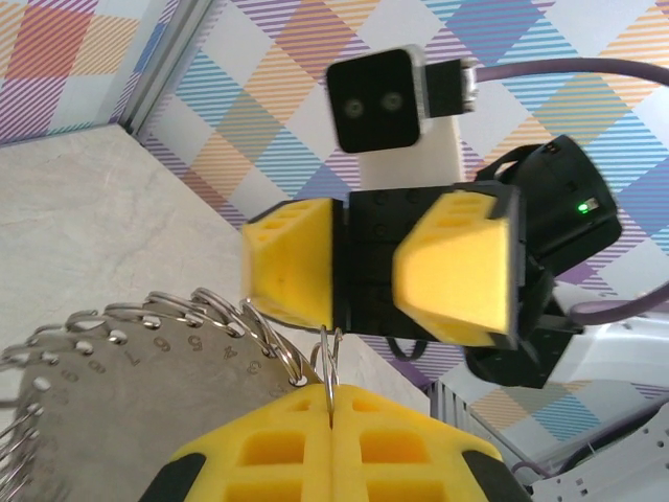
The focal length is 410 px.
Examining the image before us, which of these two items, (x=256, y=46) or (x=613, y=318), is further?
(x=256, y=46)

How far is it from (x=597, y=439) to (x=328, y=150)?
0.735 m

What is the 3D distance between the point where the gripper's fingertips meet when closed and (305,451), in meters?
0.028

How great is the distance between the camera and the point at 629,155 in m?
0.576

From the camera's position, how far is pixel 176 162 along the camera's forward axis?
0.737 m

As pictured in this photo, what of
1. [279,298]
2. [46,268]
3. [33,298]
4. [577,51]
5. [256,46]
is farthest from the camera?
[256,46]

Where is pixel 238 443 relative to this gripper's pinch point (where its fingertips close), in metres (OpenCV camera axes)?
(-0.016, -0.004, -0.026)

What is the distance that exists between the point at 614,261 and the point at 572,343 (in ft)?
1.554

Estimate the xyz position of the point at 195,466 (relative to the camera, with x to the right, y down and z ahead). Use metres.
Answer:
(-0.020, 0.032, 0.060)

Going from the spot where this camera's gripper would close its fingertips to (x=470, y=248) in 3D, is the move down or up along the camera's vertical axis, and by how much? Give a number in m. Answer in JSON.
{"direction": "up", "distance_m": 0.036}

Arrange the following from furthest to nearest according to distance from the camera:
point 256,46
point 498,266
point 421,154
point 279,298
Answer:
point 256,46 > point 421,154 > point 279,298 > point 498,266

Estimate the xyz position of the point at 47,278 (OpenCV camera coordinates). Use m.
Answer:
(-0.282, 0.026, 0.408)

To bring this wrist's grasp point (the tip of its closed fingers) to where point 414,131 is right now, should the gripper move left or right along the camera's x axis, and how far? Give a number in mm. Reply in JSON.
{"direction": "right", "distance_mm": 37}

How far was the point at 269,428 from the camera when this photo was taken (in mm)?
72

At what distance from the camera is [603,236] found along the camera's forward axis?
0.770 feet

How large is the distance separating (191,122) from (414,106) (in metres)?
0.612

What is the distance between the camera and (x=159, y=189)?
616mm

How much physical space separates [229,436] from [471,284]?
70 millimetres

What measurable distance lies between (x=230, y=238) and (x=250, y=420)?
1.963ft

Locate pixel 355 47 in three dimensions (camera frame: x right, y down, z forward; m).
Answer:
(0.040, -0.299, 0.597)

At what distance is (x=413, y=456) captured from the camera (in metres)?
0.073

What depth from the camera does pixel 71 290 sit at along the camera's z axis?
417 mm

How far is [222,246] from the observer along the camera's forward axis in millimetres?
626

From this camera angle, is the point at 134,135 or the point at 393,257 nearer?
the point at 393,257

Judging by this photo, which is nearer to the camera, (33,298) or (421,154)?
(421,154)

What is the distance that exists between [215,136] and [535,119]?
0.504 meters

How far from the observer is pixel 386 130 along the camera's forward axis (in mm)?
184
